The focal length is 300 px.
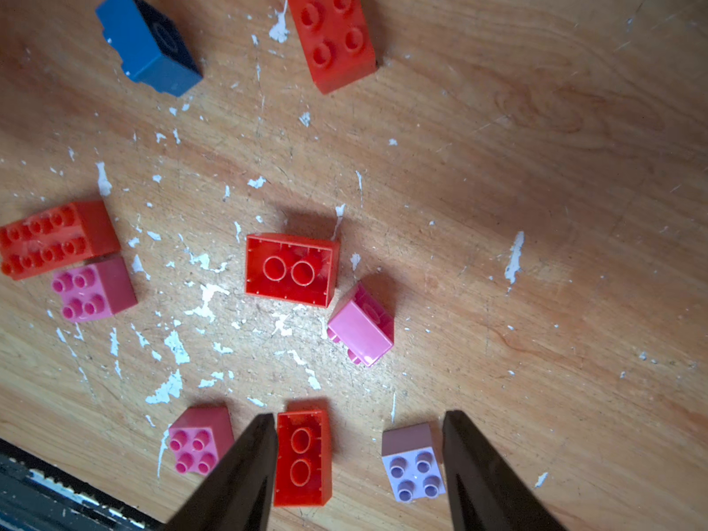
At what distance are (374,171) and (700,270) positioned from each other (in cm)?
18.3

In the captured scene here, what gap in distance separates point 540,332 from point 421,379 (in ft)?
0.250

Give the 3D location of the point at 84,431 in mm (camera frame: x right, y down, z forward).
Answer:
(-211, 121, 239)

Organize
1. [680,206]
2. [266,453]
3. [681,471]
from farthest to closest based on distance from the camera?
[681,471]
[680,206]
[266,453]

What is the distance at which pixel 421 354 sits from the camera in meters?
0.188

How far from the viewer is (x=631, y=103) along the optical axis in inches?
5.67

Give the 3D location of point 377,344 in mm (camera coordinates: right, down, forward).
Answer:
(12, 38, 154)

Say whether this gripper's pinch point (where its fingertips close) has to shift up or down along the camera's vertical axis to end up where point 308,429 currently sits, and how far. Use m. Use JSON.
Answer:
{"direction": "down", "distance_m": 0.050}

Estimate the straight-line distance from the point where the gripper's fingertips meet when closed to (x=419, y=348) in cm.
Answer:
9.8

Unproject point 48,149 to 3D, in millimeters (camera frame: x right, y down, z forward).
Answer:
(-195, -69, 192)

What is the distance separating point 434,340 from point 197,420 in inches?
6.55

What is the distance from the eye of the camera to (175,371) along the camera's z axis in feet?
0.706

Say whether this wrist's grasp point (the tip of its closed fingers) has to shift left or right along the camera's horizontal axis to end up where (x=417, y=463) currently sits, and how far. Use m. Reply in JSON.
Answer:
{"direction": "right", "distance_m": 0.035}

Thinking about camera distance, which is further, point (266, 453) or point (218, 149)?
point (218, 149)

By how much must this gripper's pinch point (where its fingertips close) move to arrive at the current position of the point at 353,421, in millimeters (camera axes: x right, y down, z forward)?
(-2, 50, 108)

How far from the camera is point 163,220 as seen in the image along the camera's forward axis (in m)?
0.192

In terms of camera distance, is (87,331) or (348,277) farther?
(87,331)

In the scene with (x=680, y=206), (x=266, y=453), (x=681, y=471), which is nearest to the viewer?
(x=266, y=453)

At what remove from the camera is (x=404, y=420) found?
0.199m

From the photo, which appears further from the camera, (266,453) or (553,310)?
(553,310)

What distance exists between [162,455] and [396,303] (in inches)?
8.40

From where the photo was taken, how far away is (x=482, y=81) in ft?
0.495

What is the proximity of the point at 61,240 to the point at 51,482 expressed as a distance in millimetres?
215

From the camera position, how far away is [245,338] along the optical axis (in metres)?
0.202

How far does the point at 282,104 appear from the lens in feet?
0.548

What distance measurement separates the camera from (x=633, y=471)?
185mm

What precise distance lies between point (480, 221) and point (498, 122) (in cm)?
4.9
